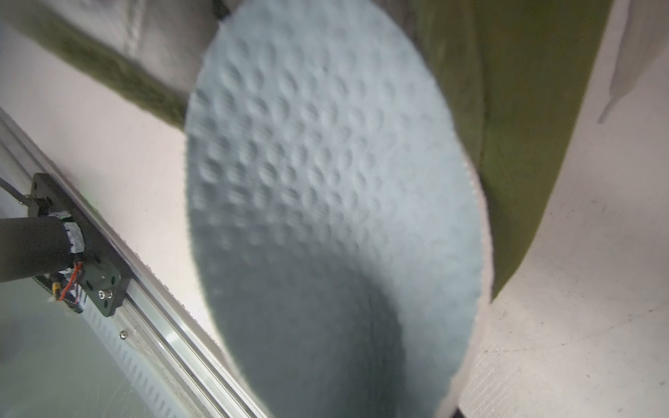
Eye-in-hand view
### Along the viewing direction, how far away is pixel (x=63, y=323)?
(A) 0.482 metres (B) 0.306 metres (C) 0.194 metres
(B) 0.306 metres

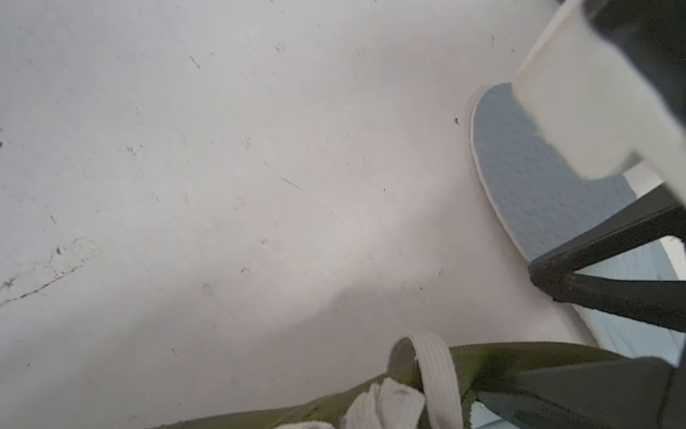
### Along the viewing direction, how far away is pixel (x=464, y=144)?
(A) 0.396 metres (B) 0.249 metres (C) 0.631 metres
(B) 0.249 metres

